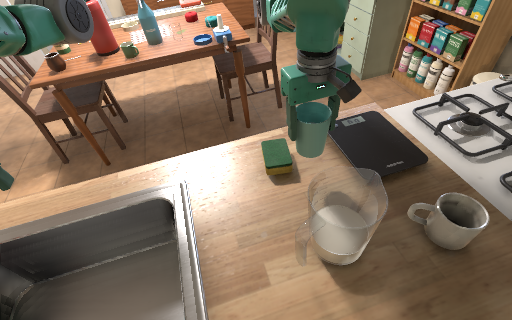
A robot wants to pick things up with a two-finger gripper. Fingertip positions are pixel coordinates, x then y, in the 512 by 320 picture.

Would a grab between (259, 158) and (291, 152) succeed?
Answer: Yes

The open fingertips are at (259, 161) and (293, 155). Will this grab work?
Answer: Yes

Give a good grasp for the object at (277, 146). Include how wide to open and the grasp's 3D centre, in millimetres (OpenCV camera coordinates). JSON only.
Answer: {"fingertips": [[260, 161], [293, 156]], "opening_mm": 85, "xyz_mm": [52, -2, 681]}

